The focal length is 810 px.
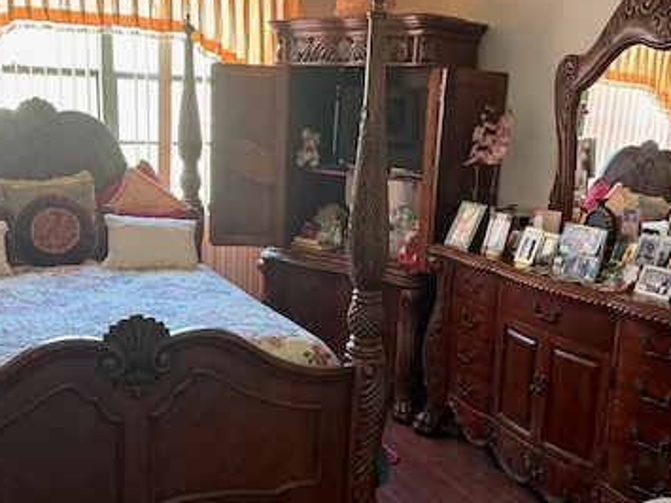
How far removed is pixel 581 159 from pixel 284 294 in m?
1.88

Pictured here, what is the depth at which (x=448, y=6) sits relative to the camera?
4.59 metres

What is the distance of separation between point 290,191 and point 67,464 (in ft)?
8.21

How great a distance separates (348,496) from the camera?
2789 millimetres

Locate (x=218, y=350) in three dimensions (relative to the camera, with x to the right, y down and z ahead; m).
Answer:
(-0.37, 0.31, 2.55)

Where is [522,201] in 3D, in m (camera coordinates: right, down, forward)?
(0.93, -0.25, 4.02)

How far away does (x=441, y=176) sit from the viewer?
13.0ft

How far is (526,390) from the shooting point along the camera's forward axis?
3.38 metres

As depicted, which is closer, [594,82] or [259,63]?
[594,82]

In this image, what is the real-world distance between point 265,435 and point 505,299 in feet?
4.38

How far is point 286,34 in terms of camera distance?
4.54 m

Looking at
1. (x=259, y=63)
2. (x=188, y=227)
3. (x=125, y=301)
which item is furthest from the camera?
(x=259, y=63)

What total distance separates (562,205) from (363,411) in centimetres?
155

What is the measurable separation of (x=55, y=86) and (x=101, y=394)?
2701 millimetres

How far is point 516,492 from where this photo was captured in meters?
3.41

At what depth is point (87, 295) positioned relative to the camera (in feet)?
11.0

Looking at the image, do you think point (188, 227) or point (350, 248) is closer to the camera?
point (350, 248)

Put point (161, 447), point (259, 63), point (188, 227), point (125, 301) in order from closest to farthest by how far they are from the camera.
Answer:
point (161, 447), point (125, 301), point (188, 227), point (259, 63)

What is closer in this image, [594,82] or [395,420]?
[594,82]

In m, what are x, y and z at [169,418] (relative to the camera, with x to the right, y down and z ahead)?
(-0.52, 0.52, 2.51)

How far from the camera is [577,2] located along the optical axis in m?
3.67

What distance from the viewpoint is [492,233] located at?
3736 mm

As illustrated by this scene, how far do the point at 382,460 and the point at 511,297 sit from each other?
953 millimetres
